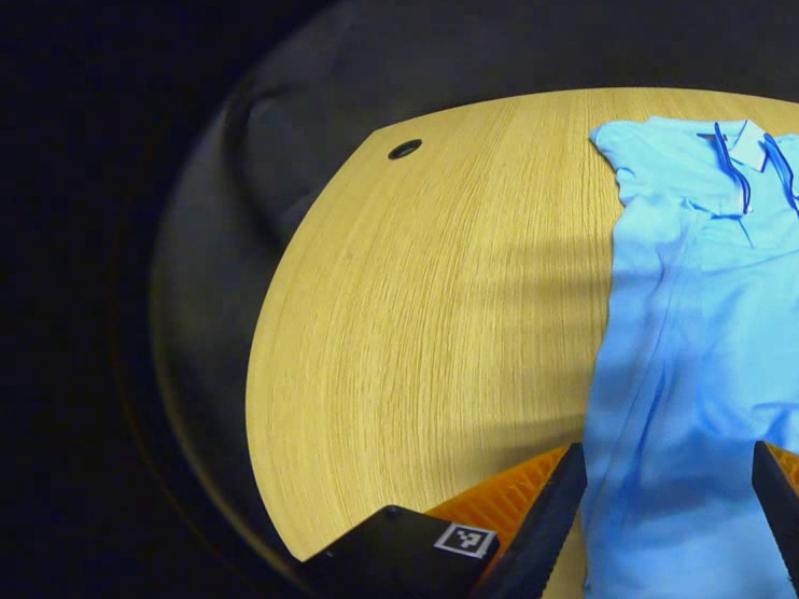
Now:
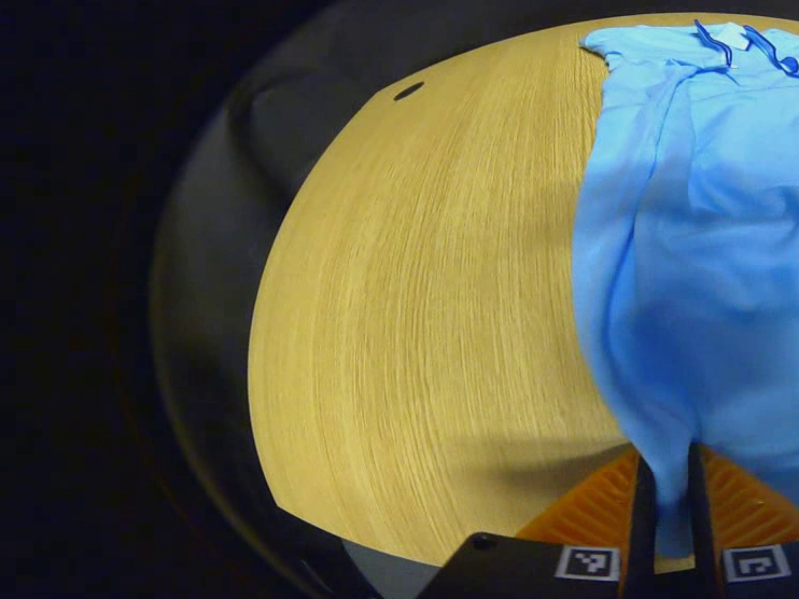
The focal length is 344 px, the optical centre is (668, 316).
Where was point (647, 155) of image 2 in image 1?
[656, 362]
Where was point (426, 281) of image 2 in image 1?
[447, 451]
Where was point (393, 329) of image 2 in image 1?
[419, 485]
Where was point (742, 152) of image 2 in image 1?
[742, 355]
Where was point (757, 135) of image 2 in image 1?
[760, 329]
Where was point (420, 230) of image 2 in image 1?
[430, 388]
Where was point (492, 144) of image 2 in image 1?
[497, 295]
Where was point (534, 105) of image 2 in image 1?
[541, 242]
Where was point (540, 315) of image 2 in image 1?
hidden
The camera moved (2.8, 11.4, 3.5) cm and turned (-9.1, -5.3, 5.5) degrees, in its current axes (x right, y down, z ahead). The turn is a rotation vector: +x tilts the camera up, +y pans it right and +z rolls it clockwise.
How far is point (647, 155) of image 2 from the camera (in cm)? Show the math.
Same point in image 1: (656, 362)
Lens distortion: too large to triangulate
Estimated depth ≈ 19.7 cm
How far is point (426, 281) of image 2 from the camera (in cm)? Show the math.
Same point in image 1: (447, 451)
Lens distortion: too large to triangulate
Estimated depth ≈ 18.0 cm
